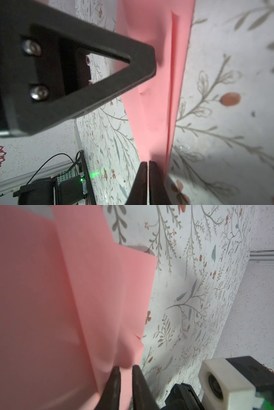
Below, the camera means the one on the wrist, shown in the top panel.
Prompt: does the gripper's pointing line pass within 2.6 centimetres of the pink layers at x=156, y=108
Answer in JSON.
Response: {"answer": false}

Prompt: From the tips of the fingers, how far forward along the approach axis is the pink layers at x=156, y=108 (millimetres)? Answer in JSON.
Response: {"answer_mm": 16}

